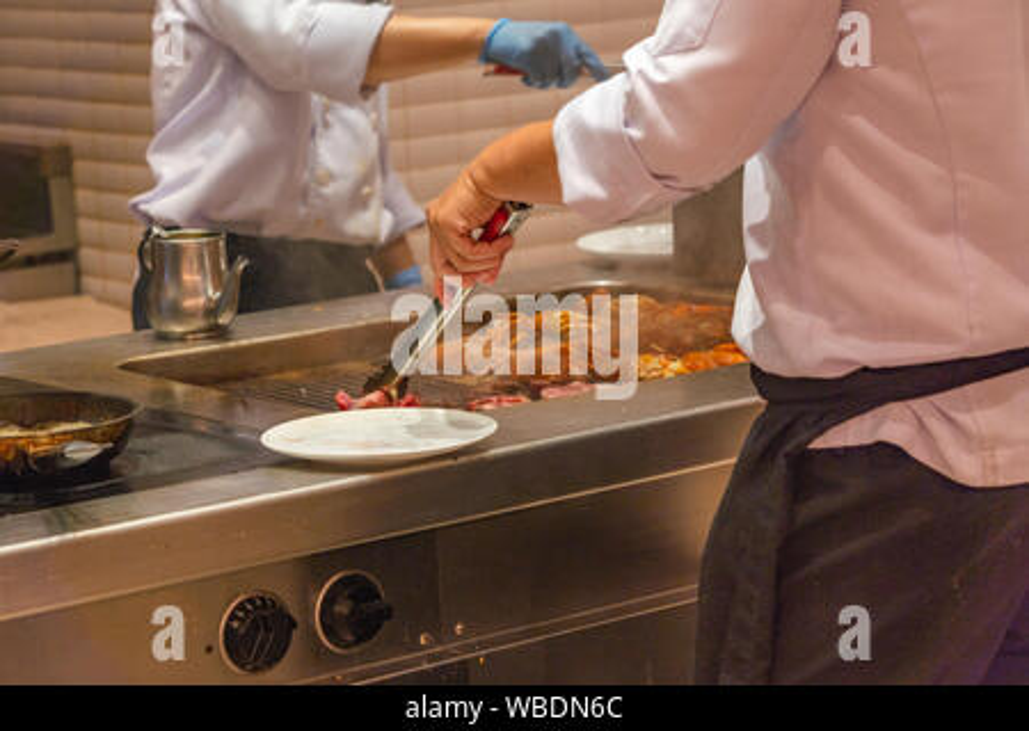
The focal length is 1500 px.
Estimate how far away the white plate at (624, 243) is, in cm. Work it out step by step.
Opposite edges: (576, 246), (673, 239)
Actual size ≈ 19.8 cm
Size in pixels = sqrt((673 - 576)^2 + (246 - 239)^2) = 97 px
Distance = focal length * actual size / size in pixels = 1500 * 19.8 / 97 = 306.2 cm
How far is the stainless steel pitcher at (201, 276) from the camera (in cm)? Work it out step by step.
Opposite edges: (193, 228), (193, 338)
Actual size ≈ 17.3 cm
Size in pixels = 338 - 228 = 110 px
Distance = focal length * actual size / size in pixels = 1500 * 17.3 / 110 = 235.9 cm
